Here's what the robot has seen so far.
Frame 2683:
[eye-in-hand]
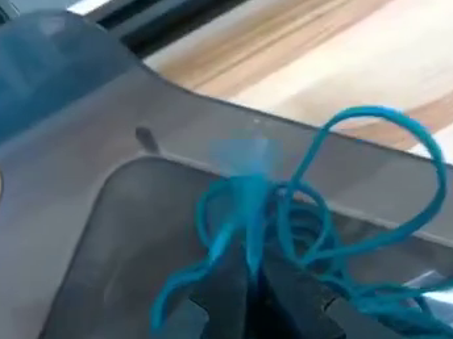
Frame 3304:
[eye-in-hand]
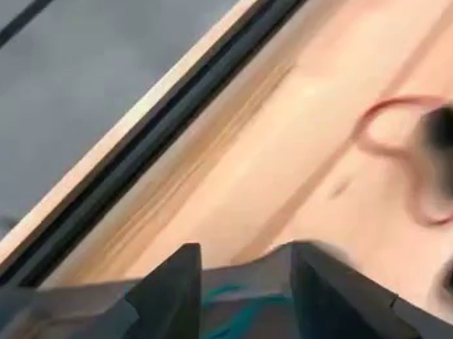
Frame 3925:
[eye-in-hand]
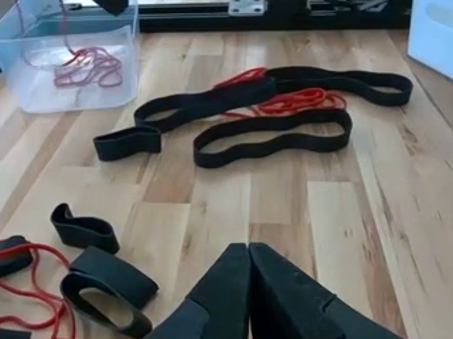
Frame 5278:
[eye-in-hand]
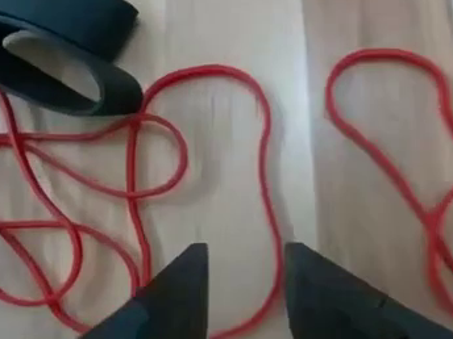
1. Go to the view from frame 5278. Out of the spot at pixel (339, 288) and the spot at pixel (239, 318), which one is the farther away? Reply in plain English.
I think the spot at pixel (239, 318).
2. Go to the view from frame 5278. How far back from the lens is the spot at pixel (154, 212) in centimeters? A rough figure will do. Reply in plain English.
13 centimeters or so.
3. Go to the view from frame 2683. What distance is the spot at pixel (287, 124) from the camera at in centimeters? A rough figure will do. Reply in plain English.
18 centimeters, roughly.
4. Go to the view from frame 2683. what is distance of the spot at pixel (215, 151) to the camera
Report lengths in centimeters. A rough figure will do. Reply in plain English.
Maybe 17 centimeters.
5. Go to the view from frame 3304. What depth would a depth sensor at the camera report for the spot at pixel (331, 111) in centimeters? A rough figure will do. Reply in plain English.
Maybe 29 centimeters.
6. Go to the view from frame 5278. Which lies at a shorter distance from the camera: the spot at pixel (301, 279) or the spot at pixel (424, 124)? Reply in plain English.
The spot at pixel (301, 279) is the nearer one.
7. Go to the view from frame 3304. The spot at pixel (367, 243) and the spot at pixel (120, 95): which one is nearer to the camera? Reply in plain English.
The spot at pixel (367, 243), by the look of it.
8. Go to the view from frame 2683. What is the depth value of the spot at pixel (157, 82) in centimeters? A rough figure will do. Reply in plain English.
The camera is 18 centimeters from the spot at pixel (157, 82).
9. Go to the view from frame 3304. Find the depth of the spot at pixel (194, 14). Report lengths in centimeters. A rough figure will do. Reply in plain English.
The spot at pixel (194, 14) sits about 149 centimeters away.
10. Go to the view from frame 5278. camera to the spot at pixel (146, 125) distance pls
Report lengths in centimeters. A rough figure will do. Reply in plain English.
I'd say 13 centimeters.
